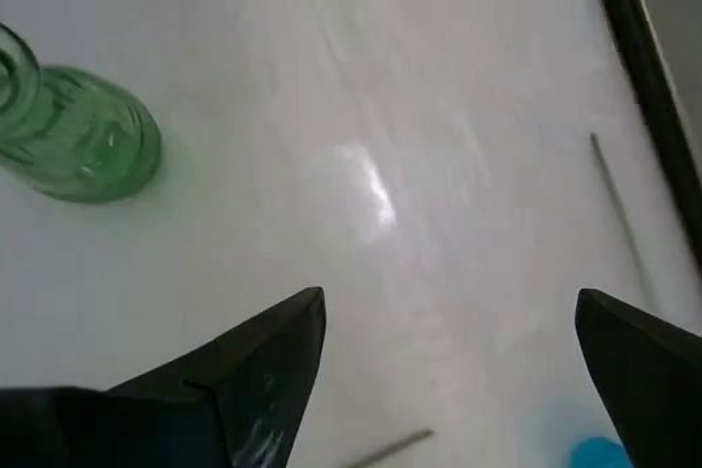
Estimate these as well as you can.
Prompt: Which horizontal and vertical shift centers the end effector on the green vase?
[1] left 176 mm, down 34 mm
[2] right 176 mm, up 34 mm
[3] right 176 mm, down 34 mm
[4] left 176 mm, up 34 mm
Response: [4]

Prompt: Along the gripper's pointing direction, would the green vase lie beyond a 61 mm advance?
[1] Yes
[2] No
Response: [1]

